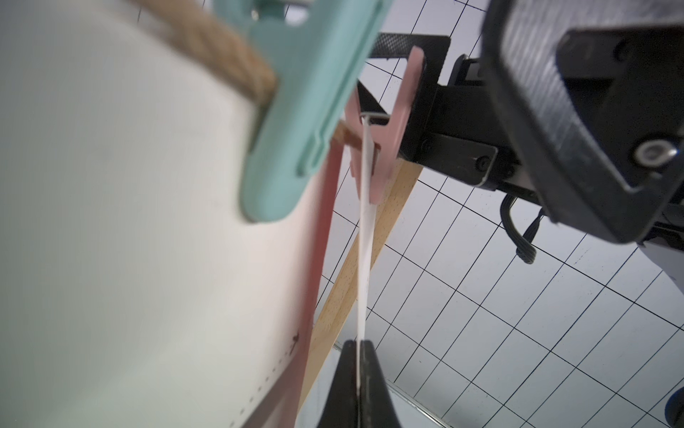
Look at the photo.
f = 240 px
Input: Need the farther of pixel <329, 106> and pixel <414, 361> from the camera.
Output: Pixel <414, 361> is the more distant one.
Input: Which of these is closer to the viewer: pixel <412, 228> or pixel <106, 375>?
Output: The closer one is pixel <106, 375>.
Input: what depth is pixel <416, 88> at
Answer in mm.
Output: 127 mm or so.
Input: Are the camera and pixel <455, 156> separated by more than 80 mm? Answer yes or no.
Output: yes
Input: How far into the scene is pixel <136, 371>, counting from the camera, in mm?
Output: Around 45 mm.
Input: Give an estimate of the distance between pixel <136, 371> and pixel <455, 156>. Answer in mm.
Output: Somewhere around 145 mm.
